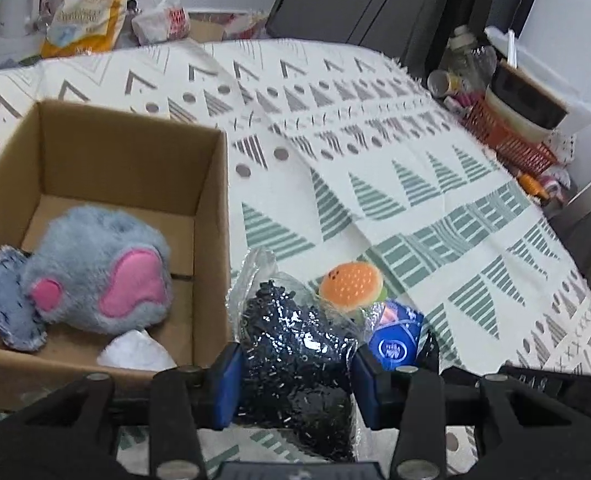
- distance camera to the cardboard box @ column 82, row 145: 0.27 m
- the patterned cloth @ column 358, row 134 camera depth: 0.52 m
- the point at column 165, row 210 camera depth: 0.34 m
